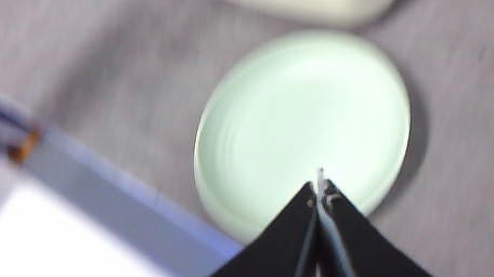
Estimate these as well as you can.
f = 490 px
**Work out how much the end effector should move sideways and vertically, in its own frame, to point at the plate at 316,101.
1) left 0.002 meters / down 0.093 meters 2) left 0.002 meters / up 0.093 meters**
1)

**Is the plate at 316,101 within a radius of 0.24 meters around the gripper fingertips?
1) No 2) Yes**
1)

